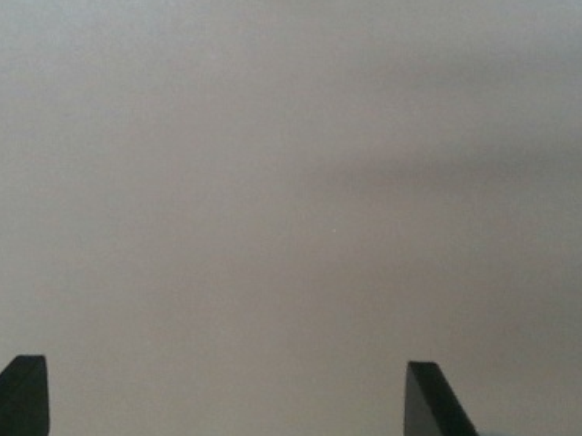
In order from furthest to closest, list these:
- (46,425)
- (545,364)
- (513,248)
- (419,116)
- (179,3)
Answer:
(545,364) > (513,248) > (419,116) > (179,3) > (46,425)

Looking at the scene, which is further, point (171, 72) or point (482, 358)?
point (482, 358)

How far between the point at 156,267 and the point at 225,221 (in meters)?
0.088

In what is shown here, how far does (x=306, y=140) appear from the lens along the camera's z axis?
58.7 cm

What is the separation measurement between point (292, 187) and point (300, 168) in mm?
21

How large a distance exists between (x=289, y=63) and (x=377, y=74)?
0.274ft

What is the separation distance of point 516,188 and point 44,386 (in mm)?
540

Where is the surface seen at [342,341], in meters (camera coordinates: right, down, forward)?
(0.054, 0.128, 0.657)

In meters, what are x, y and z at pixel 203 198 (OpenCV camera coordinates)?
(-0.088, -0.020, 0.604)

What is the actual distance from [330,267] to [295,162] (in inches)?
4.57

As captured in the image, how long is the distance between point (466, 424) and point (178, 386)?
586 mm

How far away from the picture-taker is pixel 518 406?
68.6 cm

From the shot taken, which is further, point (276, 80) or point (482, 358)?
point (482, 358)

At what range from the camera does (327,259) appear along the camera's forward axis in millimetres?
627

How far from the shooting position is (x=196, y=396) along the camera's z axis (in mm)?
676

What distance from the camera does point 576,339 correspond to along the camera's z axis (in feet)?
2.169

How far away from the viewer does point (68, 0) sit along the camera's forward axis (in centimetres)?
54.0

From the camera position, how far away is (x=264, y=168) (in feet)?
1.954

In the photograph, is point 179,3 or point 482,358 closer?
point 179,3

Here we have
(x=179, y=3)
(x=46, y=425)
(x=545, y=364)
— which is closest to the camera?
(x=46, y=425)

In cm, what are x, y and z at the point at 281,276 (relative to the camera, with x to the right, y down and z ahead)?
(-1.0, 5.9, 63.2)

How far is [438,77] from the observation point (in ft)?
1.871

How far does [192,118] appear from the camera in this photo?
0.578m
